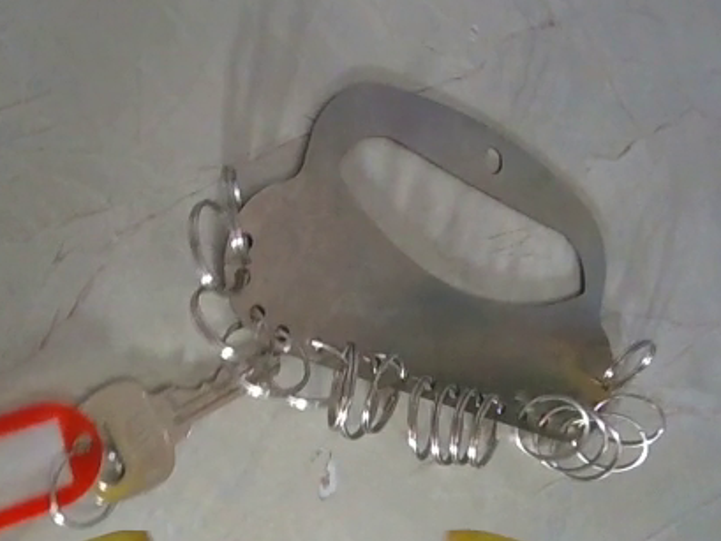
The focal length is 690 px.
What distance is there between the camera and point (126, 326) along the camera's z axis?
0.489ft

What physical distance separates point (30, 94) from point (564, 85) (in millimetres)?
168

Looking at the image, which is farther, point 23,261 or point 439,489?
point 439,489

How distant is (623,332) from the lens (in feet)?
0.835

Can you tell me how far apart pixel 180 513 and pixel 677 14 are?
0.251 m

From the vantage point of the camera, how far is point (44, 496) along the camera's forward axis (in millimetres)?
136

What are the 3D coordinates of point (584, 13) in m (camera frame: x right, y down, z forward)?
(0.074, -0.086, 0.243)

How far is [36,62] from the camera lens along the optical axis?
0.456 feet

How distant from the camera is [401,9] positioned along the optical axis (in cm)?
19.6

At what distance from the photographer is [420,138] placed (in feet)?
0.654

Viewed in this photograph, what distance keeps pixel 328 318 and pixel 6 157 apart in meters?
0.085

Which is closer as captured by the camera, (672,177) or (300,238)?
(300,238)

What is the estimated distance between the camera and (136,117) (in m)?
0.152

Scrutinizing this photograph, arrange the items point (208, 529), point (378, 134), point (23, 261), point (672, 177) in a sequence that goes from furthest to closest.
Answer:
point (672, 177) > point (378, 134) > point (208, 529) > point (23, 261)

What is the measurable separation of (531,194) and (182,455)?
0.136 m

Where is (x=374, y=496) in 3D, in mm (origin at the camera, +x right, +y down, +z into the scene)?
(4, 62, 189)

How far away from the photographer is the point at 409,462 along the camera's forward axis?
0.196 metres
